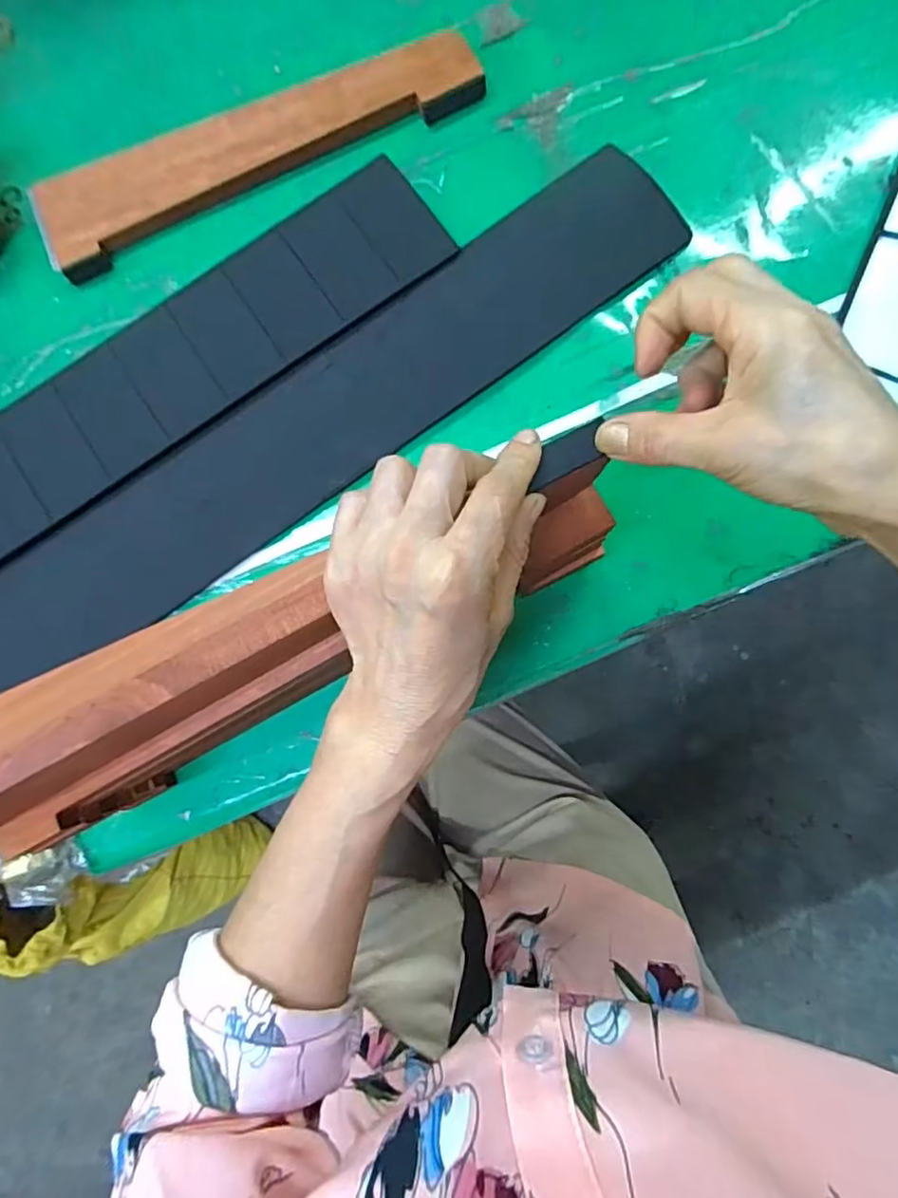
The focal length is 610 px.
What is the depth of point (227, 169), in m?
0.454
